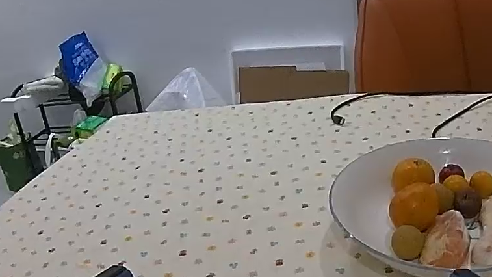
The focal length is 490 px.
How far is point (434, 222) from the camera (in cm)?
38.4
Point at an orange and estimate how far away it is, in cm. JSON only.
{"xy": [416, 205], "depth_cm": 38.0}
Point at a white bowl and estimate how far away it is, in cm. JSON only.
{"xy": [362, 190], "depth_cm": 43.6}
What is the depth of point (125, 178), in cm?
56.8
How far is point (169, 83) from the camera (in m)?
2.10
